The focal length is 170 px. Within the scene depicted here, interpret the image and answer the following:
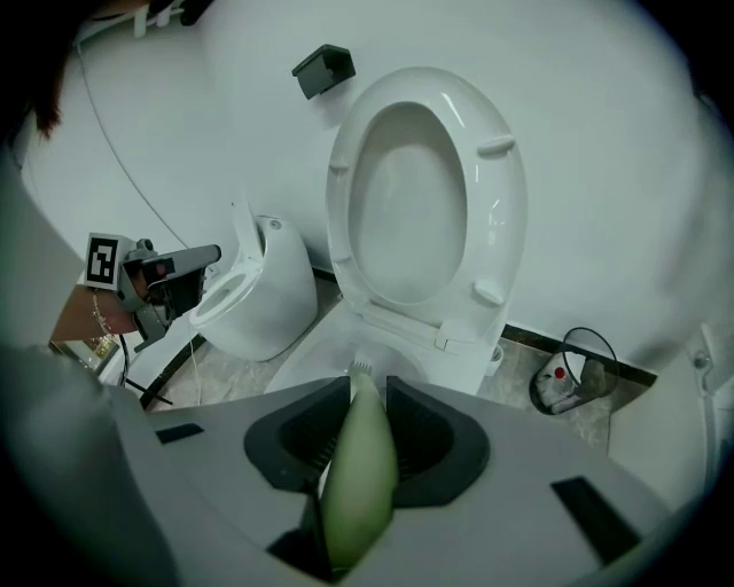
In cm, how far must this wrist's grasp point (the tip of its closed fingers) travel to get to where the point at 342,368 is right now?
33.7

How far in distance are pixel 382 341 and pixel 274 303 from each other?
1.831ft

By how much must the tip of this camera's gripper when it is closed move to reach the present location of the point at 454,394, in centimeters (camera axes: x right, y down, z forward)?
(4.9, -0.3, -3.3)

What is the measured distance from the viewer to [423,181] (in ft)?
0.808

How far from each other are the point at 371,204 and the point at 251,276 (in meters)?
0.608

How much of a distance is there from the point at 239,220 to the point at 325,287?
2.243 feet

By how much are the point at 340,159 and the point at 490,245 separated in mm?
286

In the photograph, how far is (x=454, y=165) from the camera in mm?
190

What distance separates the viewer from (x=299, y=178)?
75.8cm

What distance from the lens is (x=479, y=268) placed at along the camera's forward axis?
207 millimetres

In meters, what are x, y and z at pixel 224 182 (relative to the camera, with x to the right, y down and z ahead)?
(-1.046, -0.796, 0.907)

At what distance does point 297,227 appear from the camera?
1026mm

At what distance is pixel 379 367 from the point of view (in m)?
0.444

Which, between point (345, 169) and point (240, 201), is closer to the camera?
point (345, 169)

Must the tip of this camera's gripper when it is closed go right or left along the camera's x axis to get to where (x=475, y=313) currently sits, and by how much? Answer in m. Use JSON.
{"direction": "right", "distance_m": 0.173}

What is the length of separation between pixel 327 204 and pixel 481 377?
0.448m

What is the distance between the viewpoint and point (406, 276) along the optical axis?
34.6 centimetres

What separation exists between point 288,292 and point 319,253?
42.2cm

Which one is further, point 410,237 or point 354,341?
point 354,341

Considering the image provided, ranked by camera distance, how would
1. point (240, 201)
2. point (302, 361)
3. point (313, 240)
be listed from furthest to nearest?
point (313, 240)
point (240, 201)
point (302, 361)

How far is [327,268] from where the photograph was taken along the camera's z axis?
1155mm

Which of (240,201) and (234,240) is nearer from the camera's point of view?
(240,201)

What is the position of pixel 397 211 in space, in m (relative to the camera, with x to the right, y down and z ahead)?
(0.052, -0.149, 0.298)

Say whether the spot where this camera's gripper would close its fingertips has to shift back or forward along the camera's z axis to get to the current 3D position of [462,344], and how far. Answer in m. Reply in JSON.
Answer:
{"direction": "forward", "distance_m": 0.164}

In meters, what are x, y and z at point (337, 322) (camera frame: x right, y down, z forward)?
(-0.078, 0.075, 0.423)

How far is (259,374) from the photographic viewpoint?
0.778 meters

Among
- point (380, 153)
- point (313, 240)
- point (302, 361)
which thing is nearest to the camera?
point (380, 153)
